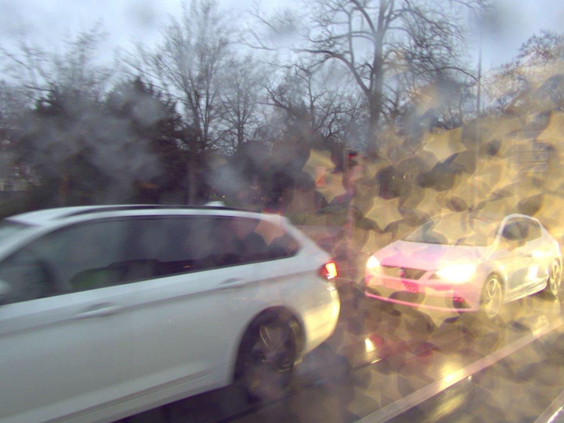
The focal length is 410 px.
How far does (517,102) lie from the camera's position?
29.2 meters

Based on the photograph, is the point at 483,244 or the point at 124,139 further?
the point at 124,139

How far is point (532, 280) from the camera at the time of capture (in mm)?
6765

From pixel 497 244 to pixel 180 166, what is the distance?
2472cm

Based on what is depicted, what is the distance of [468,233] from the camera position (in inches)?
342

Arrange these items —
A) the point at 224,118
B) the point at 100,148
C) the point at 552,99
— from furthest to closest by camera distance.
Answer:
the point at 552,99 > the point at 100,148 > the point at 224,118

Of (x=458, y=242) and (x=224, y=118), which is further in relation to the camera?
(x=224, y=118)

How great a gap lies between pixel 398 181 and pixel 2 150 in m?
64.0

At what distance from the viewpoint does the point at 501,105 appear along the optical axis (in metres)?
30.5

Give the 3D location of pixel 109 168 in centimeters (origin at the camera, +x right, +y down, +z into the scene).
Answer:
(-1112, -268, 2558)

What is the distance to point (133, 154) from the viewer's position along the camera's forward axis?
27.7m

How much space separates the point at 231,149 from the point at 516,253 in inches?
1669

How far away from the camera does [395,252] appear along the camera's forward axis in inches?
253

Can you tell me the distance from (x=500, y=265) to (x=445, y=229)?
2.20 metres

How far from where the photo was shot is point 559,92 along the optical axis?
26.8 meters

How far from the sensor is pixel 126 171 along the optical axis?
24966 millimetres

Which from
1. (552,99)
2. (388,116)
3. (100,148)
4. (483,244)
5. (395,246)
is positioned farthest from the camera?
(552,99)

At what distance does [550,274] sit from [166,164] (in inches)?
828

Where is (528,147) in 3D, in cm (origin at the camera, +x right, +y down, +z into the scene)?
(1367, -348, 2459)

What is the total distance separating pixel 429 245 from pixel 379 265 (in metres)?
0.78

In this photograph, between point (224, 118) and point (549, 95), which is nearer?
point (224, 118)

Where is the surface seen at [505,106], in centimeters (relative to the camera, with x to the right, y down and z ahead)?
(1530, -701, 3010)

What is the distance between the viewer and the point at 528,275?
6541 mm
